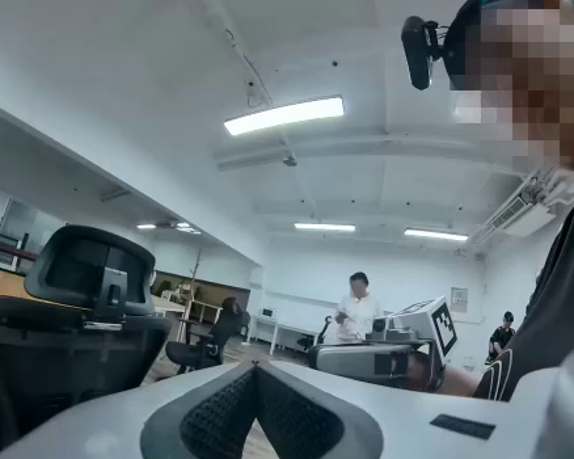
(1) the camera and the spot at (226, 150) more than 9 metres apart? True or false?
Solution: false
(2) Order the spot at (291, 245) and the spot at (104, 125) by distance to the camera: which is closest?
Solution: spot at (104, 125)
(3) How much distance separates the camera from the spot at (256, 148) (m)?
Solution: 3.40
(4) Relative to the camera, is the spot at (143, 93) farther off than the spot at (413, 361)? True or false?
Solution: true
